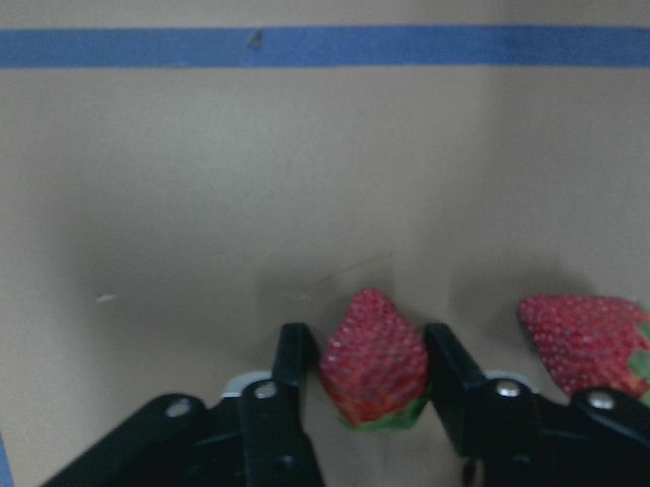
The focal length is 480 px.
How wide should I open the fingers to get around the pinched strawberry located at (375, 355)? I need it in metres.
0.029 metres
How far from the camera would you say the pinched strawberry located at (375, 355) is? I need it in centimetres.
12.5 centimetres
